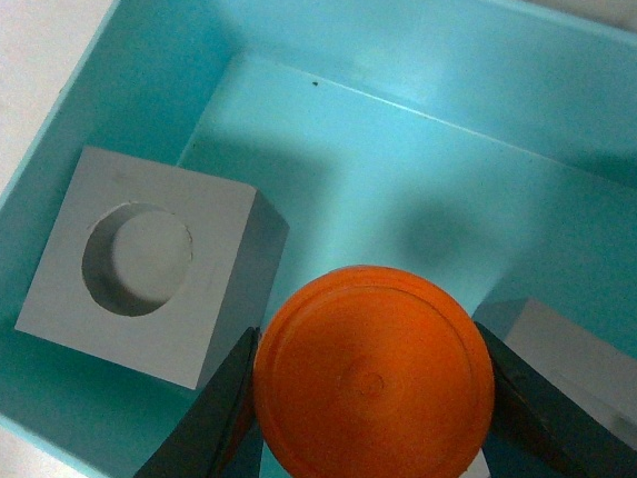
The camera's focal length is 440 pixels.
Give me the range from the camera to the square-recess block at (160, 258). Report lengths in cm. Maybe 20.8 cm.
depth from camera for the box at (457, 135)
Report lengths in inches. Its depth is about 11.0 in.
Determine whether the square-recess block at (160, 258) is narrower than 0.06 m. no
